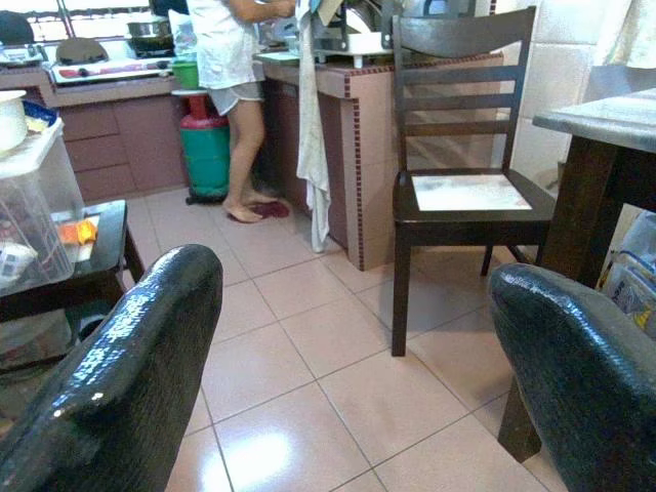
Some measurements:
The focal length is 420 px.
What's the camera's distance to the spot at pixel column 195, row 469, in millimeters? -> 890 millimeters
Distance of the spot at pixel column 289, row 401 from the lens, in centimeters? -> 102.9 centimeters
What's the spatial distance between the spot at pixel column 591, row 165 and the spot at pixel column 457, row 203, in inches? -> 18.1 inches
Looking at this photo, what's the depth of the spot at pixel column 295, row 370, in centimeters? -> 111.6 centimeters
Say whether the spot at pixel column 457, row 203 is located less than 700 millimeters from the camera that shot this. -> no
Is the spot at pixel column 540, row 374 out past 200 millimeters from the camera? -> no
